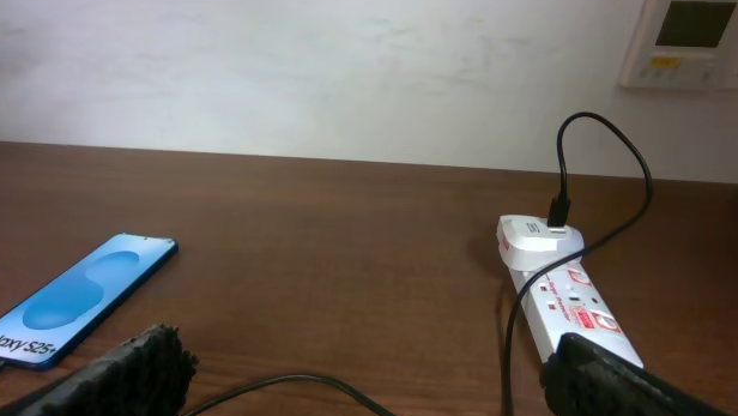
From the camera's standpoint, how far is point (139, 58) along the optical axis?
570 millimetres

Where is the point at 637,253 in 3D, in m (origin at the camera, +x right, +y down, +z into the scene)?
(0.303, 0.051, 0.434)

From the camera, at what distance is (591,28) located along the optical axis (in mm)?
519

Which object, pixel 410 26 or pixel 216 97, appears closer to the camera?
pixel 410 26

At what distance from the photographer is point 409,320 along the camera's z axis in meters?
0.332

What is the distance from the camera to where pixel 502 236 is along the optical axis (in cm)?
36.3

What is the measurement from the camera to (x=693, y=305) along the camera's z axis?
0.364 meters

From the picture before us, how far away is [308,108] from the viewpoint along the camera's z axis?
1.952ft

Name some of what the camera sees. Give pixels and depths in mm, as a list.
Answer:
- socket (567, 293): 330 mm
- phone (74, 301): 326 mm

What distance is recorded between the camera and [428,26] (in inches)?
20.92

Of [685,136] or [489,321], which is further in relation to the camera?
[685,136]

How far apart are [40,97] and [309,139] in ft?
1.406

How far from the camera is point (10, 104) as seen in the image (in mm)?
615

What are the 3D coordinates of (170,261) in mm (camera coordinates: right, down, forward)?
(-198, 54, 388)

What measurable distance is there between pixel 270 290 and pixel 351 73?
0.349 meters

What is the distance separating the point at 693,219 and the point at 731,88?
202 mm

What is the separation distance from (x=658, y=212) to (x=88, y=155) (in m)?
0.845

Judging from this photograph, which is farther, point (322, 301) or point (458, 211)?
point (458, 211)
